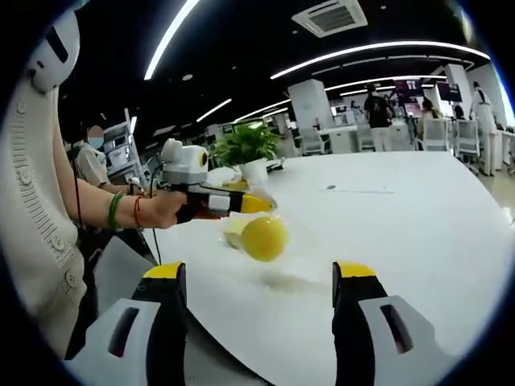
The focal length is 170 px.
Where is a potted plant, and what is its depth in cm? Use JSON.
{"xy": [245, 148], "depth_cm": 77.2}
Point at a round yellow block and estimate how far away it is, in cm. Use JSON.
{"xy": [265, 235], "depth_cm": 27.3}
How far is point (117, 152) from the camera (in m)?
1.748
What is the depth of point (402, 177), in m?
0.478
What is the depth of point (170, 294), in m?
0.066
